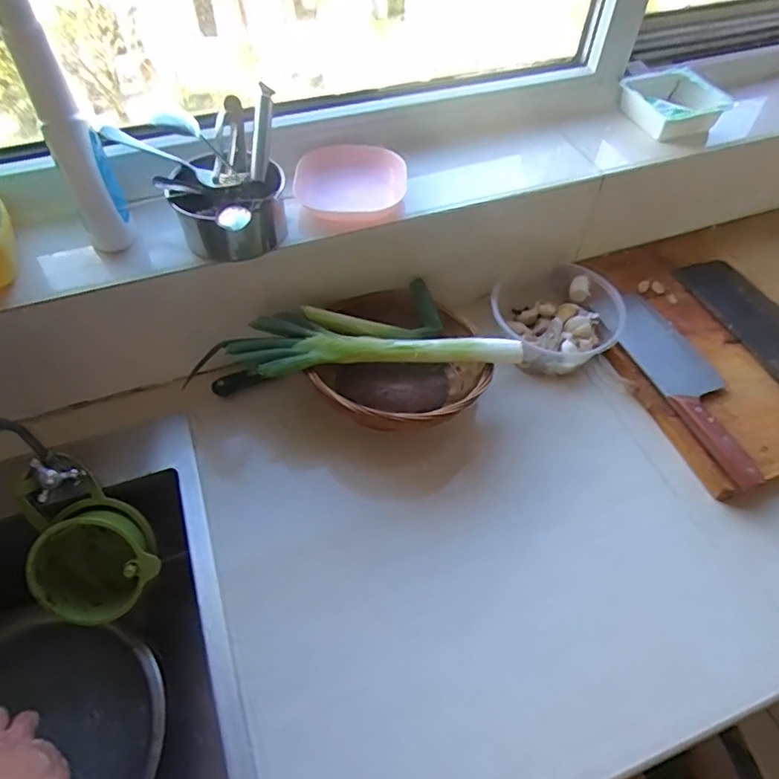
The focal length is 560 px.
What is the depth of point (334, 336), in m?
0.623
